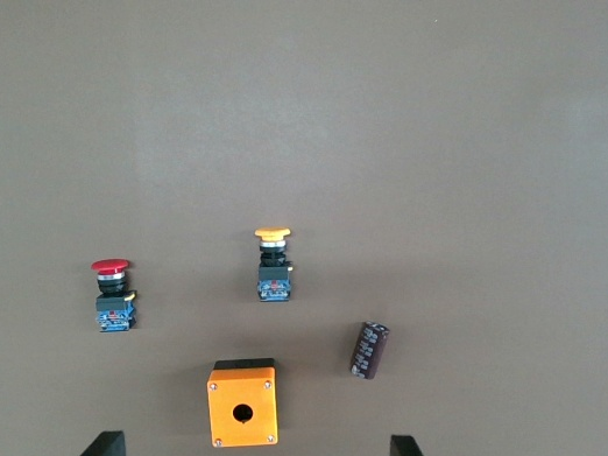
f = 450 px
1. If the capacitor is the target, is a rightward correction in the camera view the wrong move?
no
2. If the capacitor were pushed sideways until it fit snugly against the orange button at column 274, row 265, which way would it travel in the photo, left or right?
left
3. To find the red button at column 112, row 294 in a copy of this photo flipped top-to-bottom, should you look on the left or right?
left
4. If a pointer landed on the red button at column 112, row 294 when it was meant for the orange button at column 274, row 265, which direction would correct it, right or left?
right
